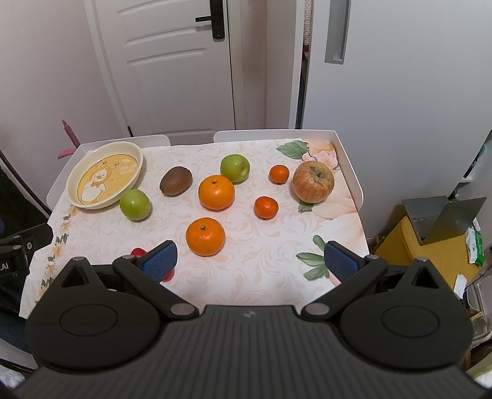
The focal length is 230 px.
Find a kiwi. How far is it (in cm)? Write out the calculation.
Position in the image: (176, 184)
Edges: (163, 194), (188, 169)
Size in pixels = sqrt((188 - 163)**2 + (194 - 169)**2) = 35 px
Actual size ~ 6.5 cm
Distance from the camera = focal length * actual size / size in pixels = 230 * 6.5 / 35 = 42.7 cm
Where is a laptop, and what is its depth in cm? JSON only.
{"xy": [443, 221], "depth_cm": 54.5}
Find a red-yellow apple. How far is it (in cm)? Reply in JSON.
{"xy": [313, 182], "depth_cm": 35.0}
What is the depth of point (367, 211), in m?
0.86
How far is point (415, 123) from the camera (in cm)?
53.0
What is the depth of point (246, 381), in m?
0.03
